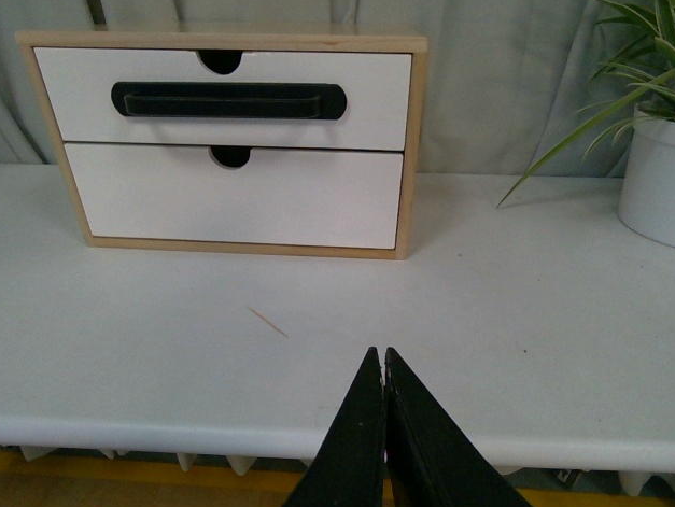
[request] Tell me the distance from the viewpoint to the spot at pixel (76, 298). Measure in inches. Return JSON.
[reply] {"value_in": 15.4}
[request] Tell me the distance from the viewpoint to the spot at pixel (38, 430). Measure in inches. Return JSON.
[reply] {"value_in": 10.8}
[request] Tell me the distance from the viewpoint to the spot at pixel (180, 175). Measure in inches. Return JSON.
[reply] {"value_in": 16.2}
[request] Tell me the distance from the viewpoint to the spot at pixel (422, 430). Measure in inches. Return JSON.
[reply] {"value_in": 2.8}
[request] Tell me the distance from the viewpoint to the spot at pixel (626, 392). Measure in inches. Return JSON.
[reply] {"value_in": 11.9}
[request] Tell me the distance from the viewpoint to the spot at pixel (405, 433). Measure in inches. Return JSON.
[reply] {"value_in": 2.9}
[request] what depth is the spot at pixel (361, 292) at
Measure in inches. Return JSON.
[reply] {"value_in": 15.7}
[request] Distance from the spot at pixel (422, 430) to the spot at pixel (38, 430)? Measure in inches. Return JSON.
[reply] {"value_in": 12.0}
